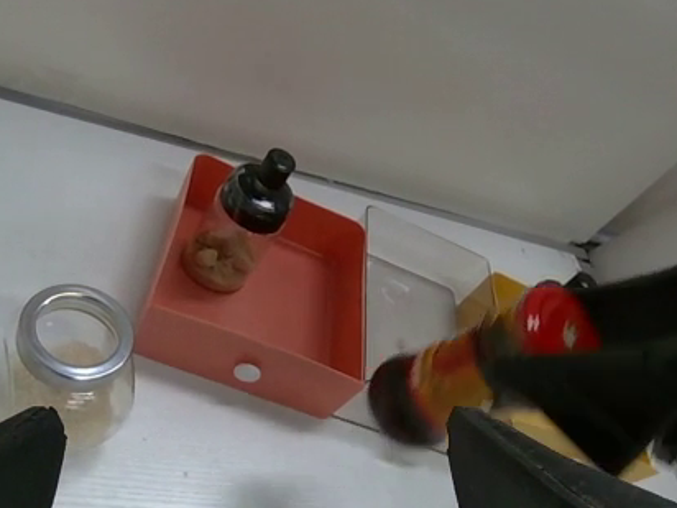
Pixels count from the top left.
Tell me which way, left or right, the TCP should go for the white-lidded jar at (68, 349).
Left

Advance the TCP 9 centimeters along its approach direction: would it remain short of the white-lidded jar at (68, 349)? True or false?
True

